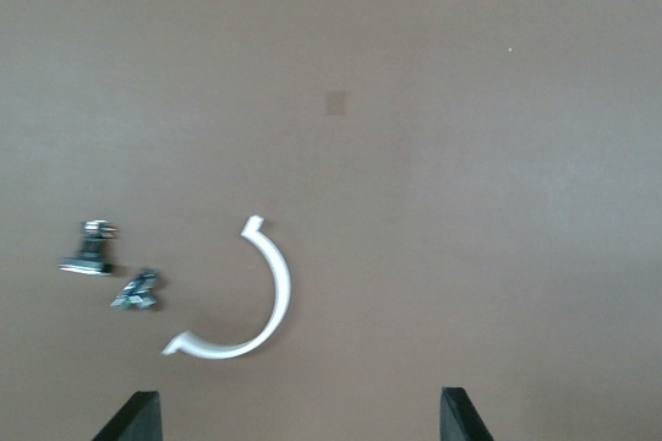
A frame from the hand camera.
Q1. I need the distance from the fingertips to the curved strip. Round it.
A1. Looks like 45cm.

